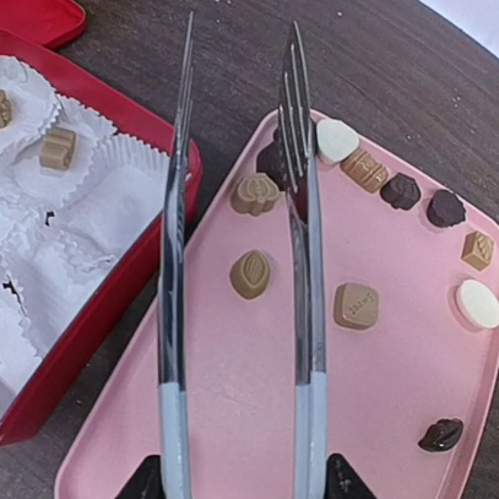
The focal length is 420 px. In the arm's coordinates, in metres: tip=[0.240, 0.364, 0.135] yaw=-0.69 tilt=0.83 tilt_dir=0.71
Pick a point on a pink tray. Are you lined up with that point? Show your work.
Pink tray: pixel (392, 390)
Where the gripper would land if it went straight down: (203, 444)
Error right in the picture ≈ 0.115 m
Error up in the picture ≈ 0.025 m
Picture right, in the arm's axes = (cos(yaw), sin(yaw)) = (cos(-0.69), sin(-0.69)) = (0.771, -0.637)
Picture up, in the arm's axes = (-sin(yaw), cos(yaw)) = (0.637, 0.771)
Move = error right × picture right + error up × picture up = 0.115 × (0.771, -0.637) + 0.025 × (0.637, 0.771) = (0.105, -0.054) m
Target = tip + move = (0.240, 0.364) + (0.105, -0.054) = (0.345, 0.310) m
Length of the move = √(0.105² + (-0.054)²) = 0.118 m
Lined up (within 0.02 m)? 0.118 ≥ 0.02, so no
